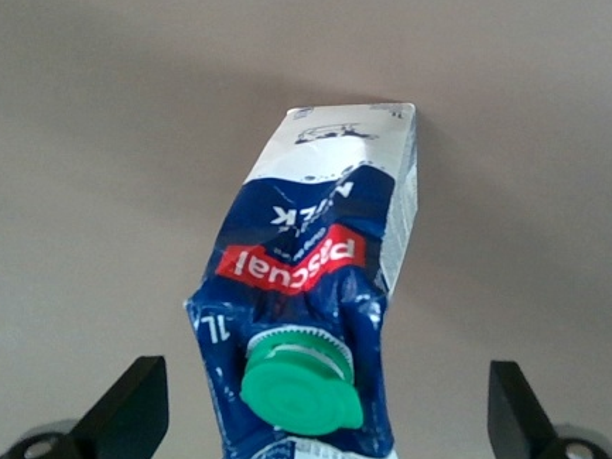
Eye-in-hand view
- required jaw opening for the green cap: 1.3 in
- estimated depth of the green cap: 5.8 in
